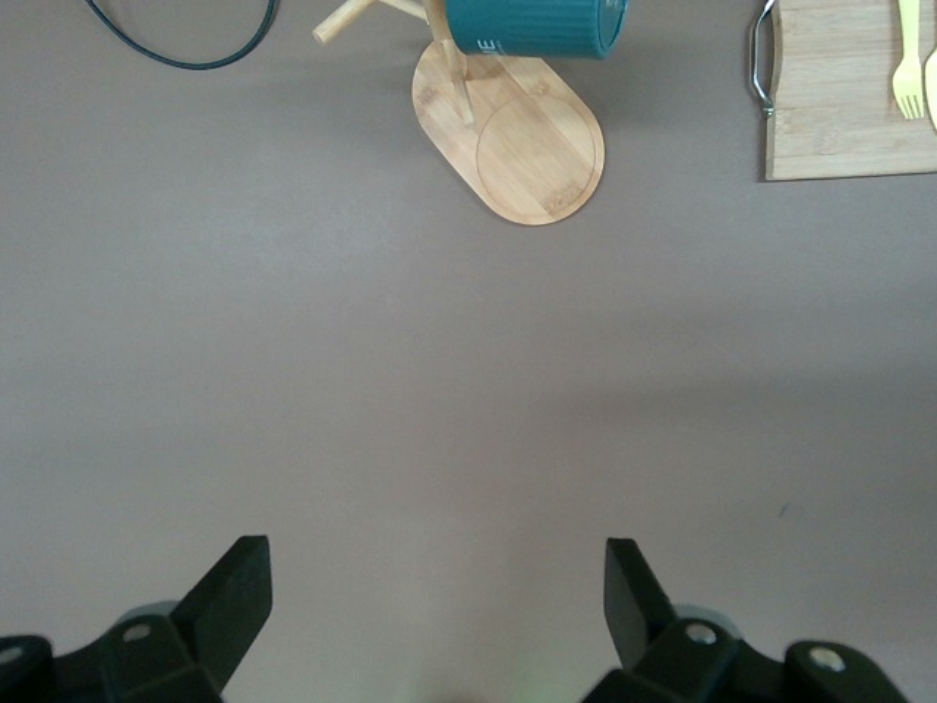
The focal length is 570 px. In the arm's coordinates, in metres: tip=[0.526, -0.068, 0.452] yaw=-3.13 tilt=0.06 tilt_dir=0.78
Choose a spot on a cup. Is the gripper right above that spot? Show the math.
Cup: at (535, 25)
Going straight down, the gripper lands at: (481, 361)
Gap right in the image ≈ 0.044 m
Gap up in the image ≈ 0.237 m
Image right, in the arm's axes = (cos(yaw), sin(yaw)) = (cos(-3.13), sin(-3.13)) = (-1.000, -0.012)
Image up, in the arm's axes = (-sin(yaw), cos(yaw)) = (0.012, -1.000)
Move = gap right × image right + gap up × image up = 0.044 × (-1.000, -0.012) + 0.237 × (0.012, -1.000) = (-0.041, -0.238) m
New position = tip + move = (0.526, -0.068) + (-0.041, -0.238) = (0.485, -0.306) m
Length of the move = √((-0.041)² + (-0.238)²) = 0.242 m
Lined up (within 0.02 m)? 0.242 ≥ 0.02, so no
